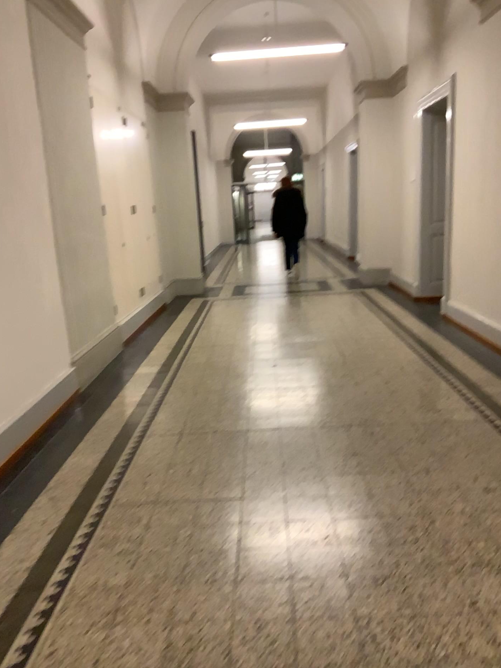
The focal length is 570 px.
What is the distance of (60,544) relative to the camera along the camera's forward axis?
7.68 ft

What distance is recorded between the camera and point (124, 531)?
2.43 metres

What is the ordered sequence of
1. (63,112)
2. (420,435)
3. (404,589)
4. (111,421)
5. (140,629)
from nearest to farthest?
1. (140,629)
2. (404,589)
3. (420,435)
4. (111,421)
5. (63,112)

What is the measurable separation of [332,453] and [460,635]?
4.37 ft

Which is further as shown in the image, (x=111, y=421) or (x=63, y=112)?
(x=63, y=112)

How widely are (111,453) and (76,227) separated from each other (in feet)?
6.96

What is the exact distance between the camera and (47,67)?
3.97 metres

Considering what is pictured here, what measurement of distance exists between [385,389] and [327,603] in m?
2.23

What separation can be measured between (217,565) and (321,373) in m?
2.45

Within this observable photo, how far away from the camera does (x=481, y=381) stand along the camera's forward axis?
13.2ft

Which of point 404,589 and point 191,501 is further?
point 191,501

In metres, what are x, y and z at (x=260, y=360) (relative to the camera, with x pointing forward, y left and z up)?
(4.89, -0.09, -0.23)

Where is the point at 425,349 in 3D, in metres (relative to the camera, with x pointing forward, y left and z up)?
(4.86, -1.50, -0.14)

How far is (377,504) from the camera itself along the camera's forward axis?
2528 mm

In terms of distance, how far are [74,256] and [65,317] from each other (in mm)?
506

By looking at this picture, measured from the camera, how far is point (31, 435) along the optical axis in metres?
3.30

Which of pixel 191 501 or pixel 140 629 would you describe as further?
pixel 191 501

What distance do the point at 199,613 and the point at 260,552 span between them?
389 millimetres

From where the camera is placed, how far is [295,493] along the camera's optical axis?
8.71 feet

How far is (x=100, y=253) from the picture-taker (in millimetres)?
4973

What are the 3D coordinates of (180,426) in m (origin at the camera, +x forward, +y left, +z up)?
(3.53, 0.43, -0.58)

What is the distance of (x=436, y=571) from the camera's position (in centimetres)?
205

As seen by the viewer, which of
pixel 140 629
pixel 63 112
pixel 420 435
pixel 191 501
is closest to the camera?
pixel 140 629
